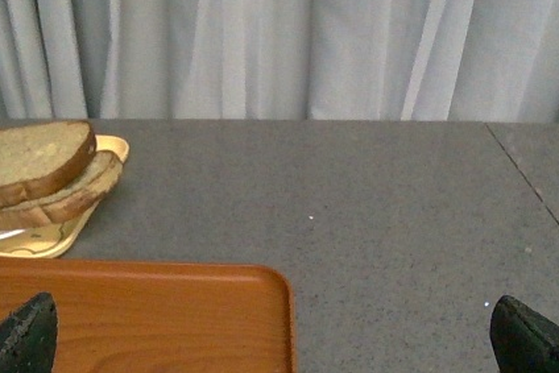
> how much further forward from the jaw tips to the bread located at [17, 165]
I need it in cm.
34.1 cm
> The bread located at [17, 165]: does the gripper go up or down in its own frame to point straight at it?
down
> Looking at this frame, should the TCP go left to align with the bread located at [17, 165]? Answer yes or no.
yes
